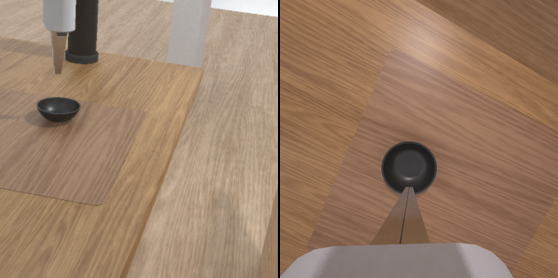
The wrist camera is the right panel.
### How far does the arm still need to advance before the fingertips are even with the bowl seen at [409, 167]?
Roughly 3.6 in

